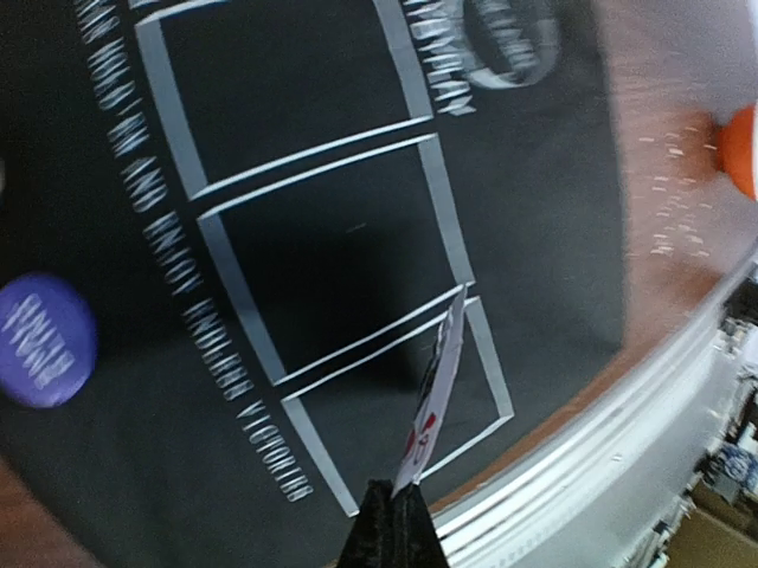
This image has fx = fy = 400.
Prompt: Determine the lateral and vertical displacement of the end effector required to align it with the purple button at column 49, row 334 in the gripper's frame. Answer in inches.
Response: Move the gripper 4.7 inches left and 1.2 inches up.

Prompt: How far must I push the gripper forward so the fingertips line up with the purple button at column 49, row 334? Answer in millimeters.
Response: Approx. 24 millimeters.

